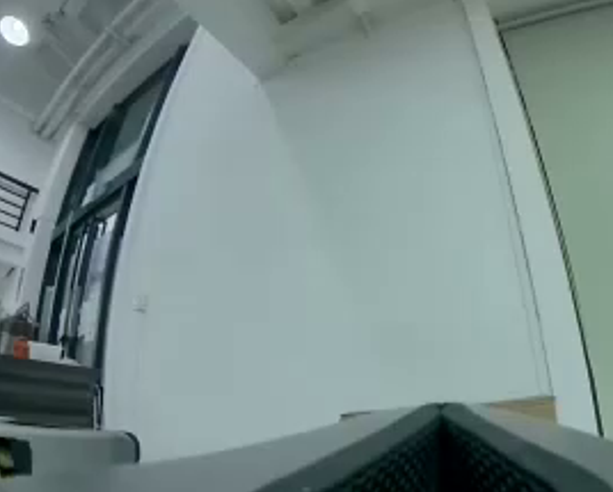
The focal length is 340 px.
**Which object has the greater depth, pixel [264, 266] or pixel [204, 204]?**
pixel [204, 204]

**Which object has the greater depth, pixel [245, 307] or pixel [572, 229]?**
pixel [245, 307]

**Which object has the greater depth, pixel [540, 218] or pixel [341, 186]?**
pixel [341, 186]

